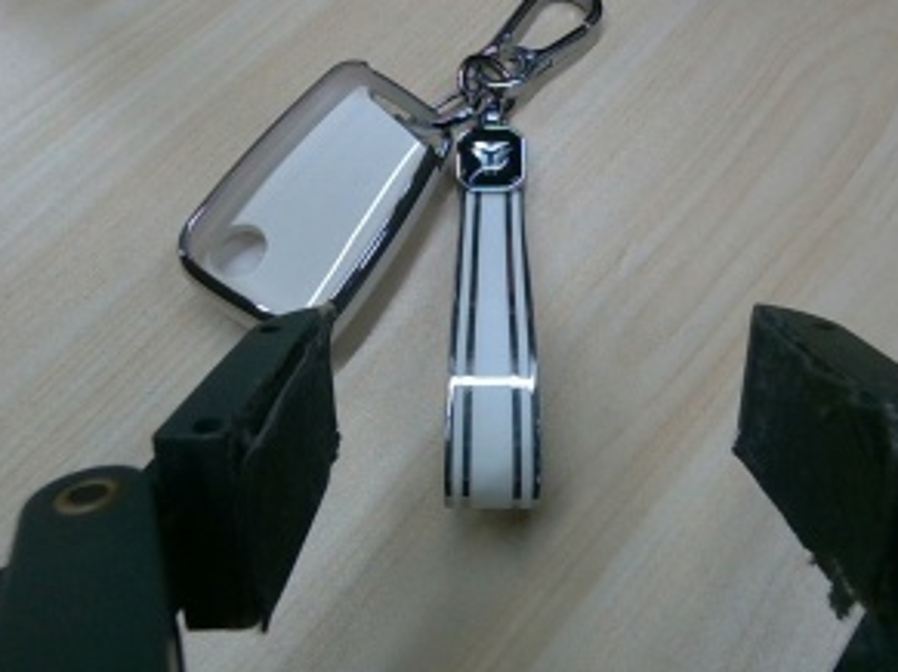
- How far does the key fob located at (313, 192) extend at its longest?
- 64 mm
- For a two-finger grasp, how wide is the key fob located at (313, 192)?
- 39 mm
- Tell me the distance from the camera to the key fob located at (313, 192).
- 148 mm
